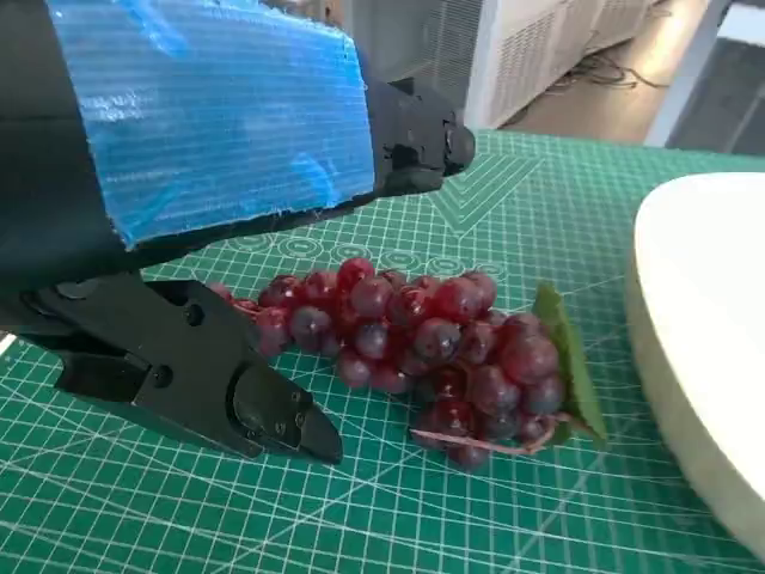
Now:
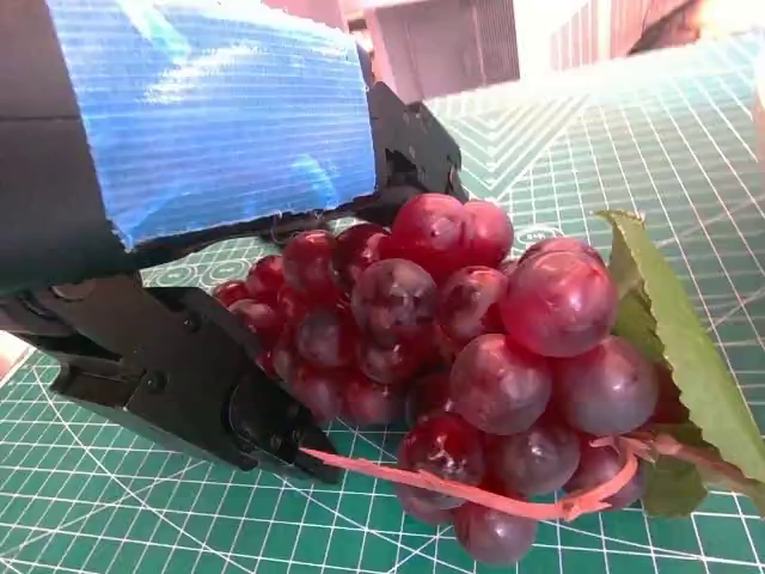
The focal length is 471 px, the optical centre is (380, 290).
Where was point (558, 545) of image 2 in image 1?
[492, 455]
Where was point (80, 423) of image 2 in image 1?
hidden
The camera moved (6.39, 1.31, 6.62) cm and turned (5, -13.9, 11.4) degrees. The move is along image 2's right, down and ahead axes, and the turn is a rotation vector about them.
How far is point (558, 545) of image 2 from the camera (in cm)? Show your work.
In image 1: (492, 455)
Lens distortion: small
Without the rotation = (492, 455) rotated by (-5, 13.9, -11.4) degrees = (670, 481)
Shift in x = 670 − 558 = 112 px
Pixels from centre = 670 − 380 = 290 px
Depth = (focal length × move right − pixels from centre × move ahead) ÷ shift = (471 × 6.39 − 290 × 6.62) ÷ 112 = (3009.69 − 1919.8) ÷ 112 = 1089.89 ÷ 112 = 9.7 cm
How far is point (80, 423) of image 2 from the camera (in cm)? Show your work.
In image 1: hidden, so can't triangulate
Depth ≈ 17.0 cm
